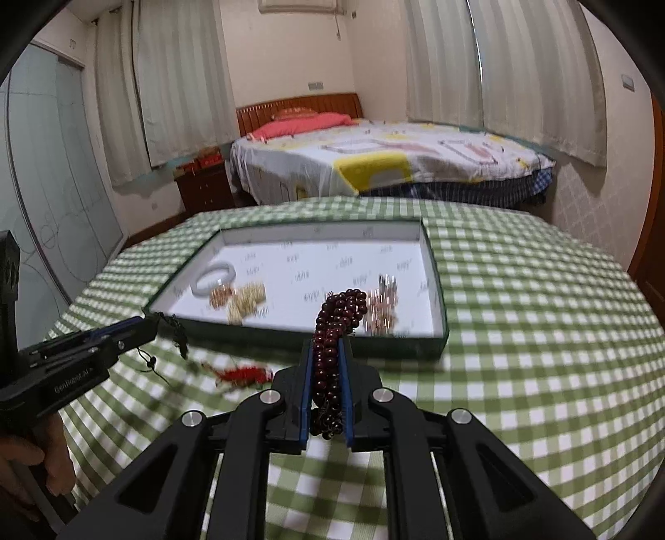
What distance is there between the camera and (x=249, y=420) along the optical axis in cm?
6.4

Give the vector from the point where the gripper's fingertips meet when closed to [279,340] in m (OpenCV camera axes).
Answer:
(-0.040, 0.012, 0.086)

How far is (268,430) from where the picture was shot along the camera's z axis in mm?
65

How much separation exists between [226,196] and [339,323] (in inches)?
88.46

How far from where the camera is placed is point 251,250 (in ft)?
1.28

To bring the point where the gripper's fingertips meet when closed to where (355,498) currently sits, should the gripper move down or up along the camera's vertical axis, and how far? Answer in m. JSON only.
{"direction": "down", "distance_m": 0.100}

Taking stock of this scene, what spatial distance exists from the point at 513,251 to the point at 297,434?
1.259 ft

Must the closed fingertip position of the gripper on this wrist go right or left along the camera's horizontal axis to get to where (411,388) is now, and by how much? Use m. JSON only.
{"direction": "right", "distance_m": 0.067}

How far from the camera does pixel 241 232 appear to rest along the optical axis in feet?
1.32

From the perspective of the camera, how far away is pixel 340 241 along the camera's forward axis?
0.37 metres

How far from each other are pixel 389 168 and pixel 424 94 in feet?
5.38

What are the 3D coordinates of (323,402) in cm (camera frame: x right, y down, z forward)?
(0.0, 5.1, 10.2)

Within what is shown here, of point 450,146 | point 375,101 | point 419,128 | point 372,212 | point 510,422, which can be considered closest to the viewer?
point 510,422

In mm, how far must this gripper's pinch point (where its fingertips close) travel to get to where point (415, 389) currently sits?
97

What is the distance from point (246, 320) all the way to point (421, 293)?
0.628ft

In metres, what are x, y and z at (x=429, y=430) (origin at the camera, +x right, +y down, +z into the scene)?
(0.032, 0.045, 0.064)

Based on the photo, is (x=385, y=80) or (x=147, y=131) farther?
(x=385, y=80)

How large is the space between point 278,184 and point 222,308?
797 mm

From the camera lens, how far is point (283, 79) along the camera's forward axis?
1948 mm

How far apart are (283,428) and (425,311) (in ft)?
0.68

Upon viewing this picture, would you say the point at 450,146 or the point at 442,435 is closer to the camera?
the point at 442,435

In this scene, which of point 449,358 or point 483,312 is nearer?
point 449,358

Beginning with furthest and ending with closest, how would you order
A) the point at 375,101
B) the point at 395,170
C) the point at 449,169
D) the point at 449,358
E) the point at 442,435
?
the point at 375,101 > the point at 449,169 > the point at 395,170 > the point at 449,358 > the point at 442,435

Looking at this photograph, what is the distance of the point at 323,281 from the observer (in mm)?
302

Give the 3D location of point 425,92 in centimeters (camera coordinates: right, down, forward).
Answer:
(79.9, -152.6, 146.3)

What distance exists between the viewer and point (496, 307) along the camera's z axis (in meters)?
0.23

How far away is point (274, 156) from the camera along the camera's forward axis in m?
0.94
